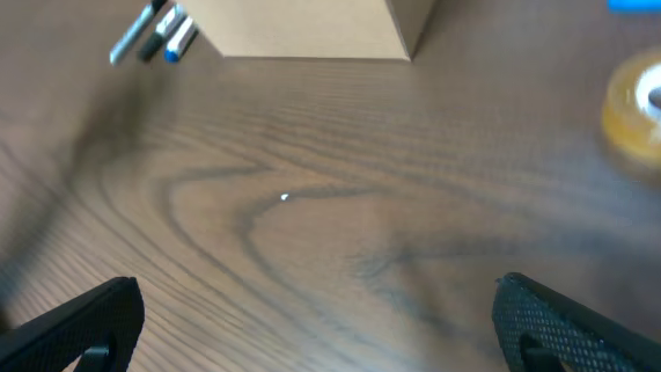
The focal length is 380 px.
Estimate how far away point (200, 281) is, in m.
0.251
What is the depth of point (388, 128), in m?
0.243
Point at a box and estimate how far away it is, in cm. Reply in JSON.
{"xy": [331, 8], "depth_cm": 24.5}
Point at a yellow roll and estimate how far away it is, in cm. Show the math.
Position in the image: (645, 125)
Edges: (644, 53), (644, 165)
Apparent size = 165 - 53 = 112 px
Real size ≈ 5.2 cm
Depth = focal length × real size / apparent size = 380 × 5.2 / 112 = 17.6 cm
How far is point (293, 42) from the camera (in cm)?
29.4
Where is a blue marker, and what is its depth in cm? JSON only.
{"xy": [184, 35], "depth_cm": 40.3}
